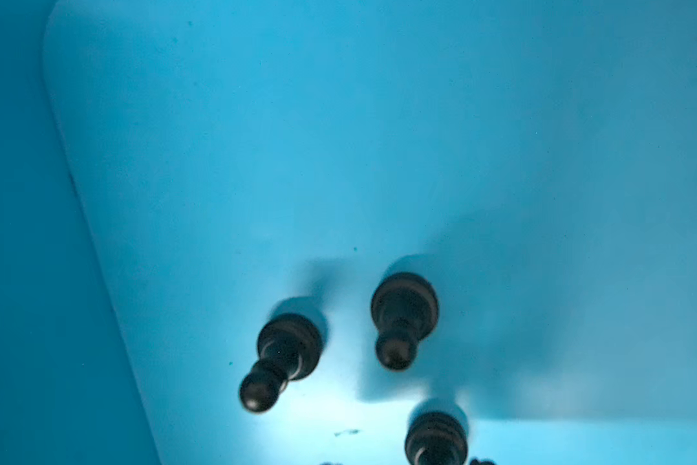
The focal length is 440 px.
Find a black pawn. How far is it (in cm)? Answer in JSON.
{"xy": [290, 339], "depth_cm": 10.0}
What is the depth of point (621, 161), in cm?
9.0
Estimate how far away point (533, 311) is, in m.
0.10
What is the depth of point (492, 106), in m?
0.09
